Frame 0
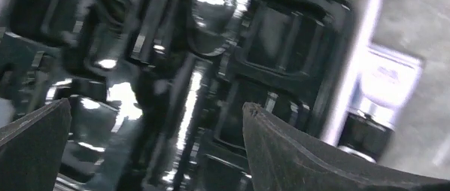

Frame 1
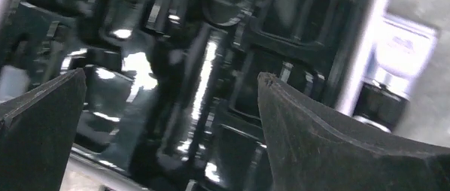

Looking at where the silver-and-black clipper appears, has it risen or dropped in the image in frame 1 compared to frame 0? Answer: risen
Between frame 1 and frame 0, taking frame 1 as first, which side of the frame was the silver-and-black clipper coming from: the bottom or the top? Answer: the top
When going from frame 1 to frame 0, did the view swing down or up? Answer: up
